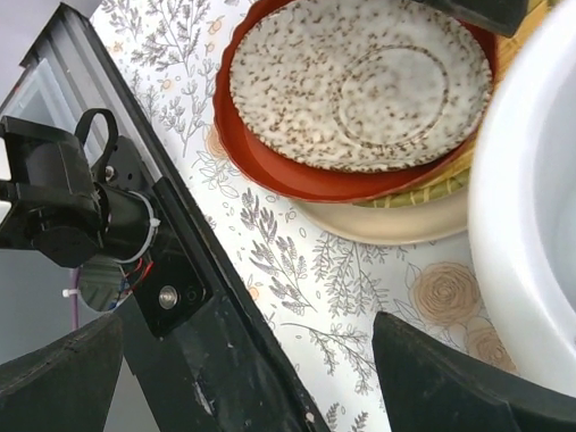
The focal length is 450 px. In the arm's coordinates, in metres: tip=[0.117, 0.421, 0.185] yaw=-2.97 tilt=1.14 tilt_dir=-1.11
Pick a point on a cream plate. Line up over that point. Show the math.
Cream plate: at (356, 80)
Spot straight below the gripper: (388, 336)
Gap right in the picture ≈ 0.002 m
Gap up in the picture ≈ 0.158 m
Picture right, in the arm's axes = (cos(yaw), sin(yaw)) = (cos(-2.97), sin(-2.97)) = (-0.985, -0.171)
Picture up, in the arm's axes = (-sin(yaw), cos(yaw)) = (0.171, -0.985)
Move = gap right · picture right + gap up · picture up = 0.002 · (-0.985, -0.171) + 0.158 · (0.171, -0.985) = (0.025, -0.156) m
New position = tip + move = (0.117, 0.421) + (0.025, -0.156) = (0.142, 0.265) m
Distance to move = √(0.025² + (-0.156)²) = 0.158 m
Already lined up (within 0.02 m)? 0.158 ≥ 0.02, so no
